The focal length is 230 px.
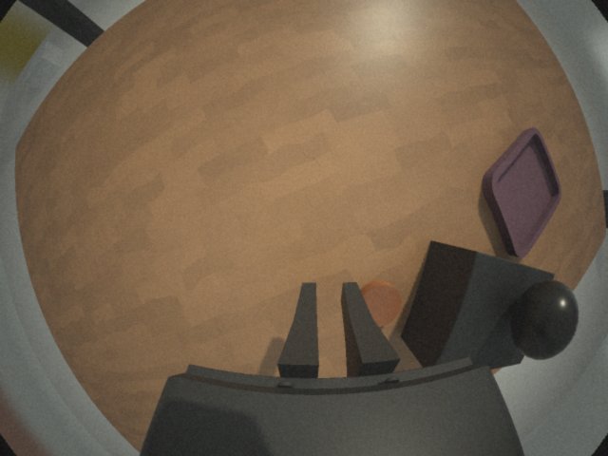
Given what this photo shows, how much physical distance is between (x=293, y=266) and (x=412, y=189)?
10.1 cm

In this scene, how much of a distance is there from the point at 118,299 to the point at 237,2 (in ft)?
1.023

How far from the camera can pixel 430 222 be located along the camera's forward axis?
0.151 meters

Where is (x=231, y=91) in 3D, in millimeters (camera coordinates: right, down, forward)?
(-55, -104, 147)

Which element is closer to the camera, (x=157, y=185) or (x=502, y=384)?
(x=157, y=185)

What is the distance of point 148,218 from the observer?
0.154 metres

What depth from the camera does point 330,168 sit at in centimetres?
15.0

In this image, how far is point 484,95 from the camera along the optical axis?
0.467ft

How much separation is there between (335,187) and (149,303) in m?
0.180

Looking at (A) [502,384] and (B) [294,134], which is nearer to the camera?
(B) [294,134]

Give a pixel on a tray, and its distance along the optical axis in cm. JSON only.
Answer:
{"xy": [522, 192], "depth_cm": 14.5}

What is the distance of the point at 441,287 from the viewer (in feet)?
0.407

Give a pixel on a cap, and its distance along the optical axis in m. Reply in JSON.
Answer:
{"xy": [382, 301], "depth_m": 0.144}

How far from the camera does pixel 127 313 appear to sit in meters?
0.160

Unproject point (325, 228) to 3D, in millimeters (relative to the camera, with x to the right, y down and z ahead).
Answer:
(14, 0, 152)

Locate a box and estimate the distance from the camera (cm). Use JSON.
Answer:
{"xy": [466, 307], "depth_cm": 10.0}

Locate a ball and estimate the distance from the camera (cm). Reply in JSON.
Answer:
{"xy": [537, 315], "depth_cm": 6.9}

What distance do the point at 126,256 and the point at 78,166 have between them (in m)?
0.125

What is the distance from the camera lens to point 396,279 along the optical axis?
6.07 inches

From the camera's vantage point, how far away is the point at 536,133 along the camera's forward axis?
0.130 meters
